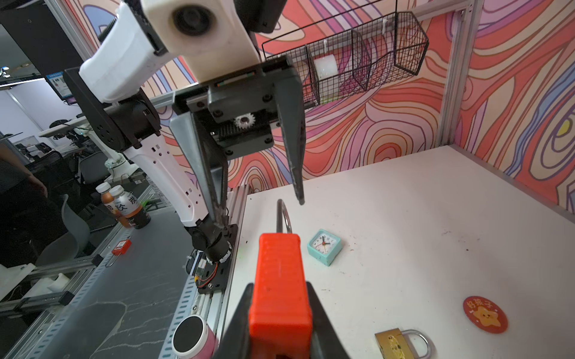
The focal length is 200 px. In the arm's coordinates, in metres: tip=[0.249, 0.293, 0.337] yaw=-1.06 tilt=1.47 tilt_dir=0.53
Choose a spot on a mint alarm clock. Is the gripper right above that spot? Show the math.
Mint alarm clock: at (324, 247)
Going straight down, the gripper lands at: (273, 293)
Error right in the picture ≈ 0.048 m
Error up in the picture ≈ 0.255 m
Picture right, in the arm's axes = (cos(yaw), sin(yaw)) = (cos(-1.06), sin(-1.06)) = (0.489, -0.872)
Picture up, in the arm's axes = (-sin(yaw), cos(yaw)) = (0.872, 0.489)
Move = error right · picture right + error up · picture up = 0.048 · (0.489, -0.872) + 0.255 · (0.872, 0.489) = (0.246, 0.083) m
Target = tip + move = (0.249, 0.293) + (0.246, 0.083) = (0.495, 0.376) m
Distance to move = √(0.246² + 0.083²) = 0.260 m
Lined up (within 0.02 m)? 0.260 ≥ 0.02, so no
